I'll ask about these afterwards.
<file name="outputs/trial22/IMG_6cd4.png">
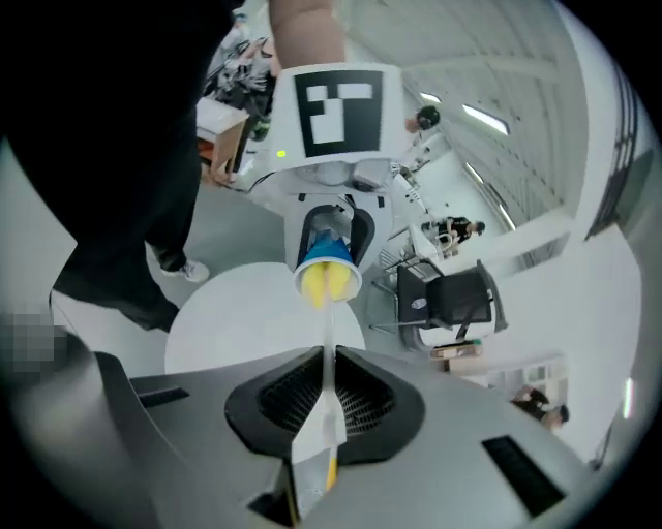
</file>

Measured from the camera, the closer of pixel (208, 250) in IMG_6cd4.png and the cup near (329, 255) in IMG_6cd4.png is the cup near (329, 255) in IMG_6cd4.png.
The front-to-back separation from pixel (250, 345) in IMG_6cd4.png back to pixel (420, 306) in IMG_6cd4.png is 86.1 cm.
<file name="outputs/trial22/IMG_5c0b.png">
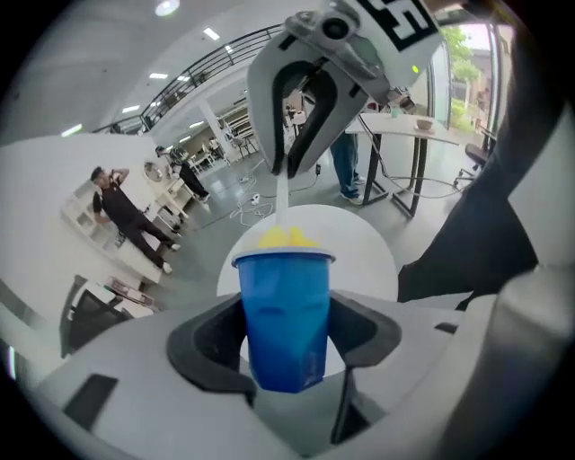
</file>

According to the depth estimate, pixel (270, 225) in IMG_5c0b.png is 48.8 cm from the camera.
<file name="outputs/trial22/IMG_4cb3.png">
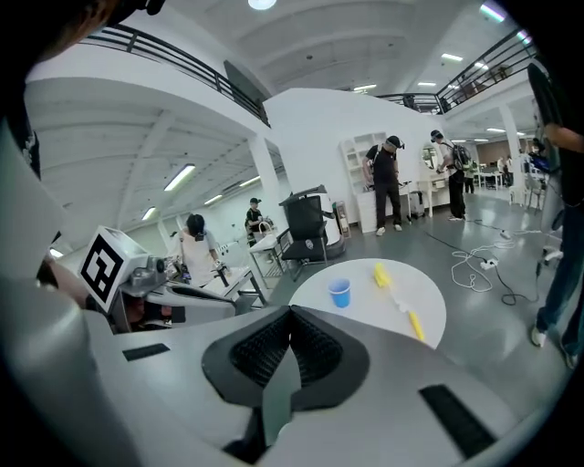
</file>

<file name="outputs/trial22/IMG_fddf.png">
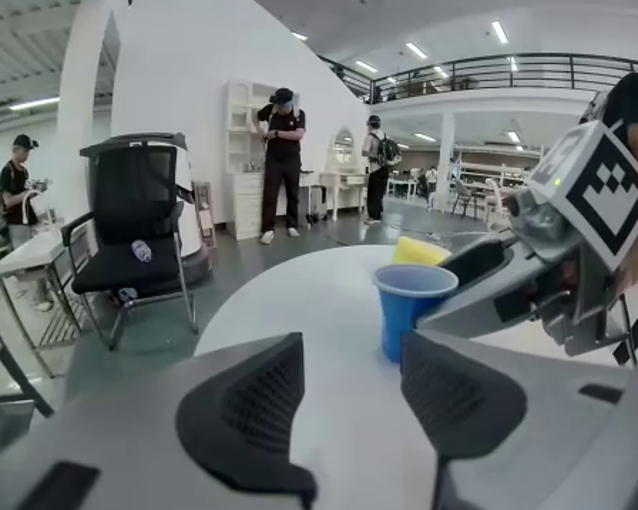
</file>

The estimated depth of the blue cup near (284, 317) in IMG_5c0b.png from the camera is 5.7 cm.
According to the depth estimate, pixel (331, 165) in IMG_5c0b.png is 206.2 cm from the camera.
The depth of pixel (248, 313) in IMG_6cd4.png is 31.7 cm.
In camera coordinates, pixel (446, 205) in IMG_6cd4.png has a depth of 504.8 cm.
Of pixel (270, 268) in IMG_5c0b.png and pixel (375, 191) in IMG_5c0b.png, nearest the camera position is pixel (270, 268) in IMG_5c0b.png.
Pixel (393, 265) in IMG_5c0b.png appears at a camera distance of 26.5 cm.
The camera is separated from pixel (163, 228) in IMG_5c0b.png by 201.7 cm.
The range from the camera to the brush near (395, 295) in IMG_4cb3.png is 34.6 cm.
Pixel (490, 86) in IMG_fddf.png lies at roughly 280.3 cm from the camera.
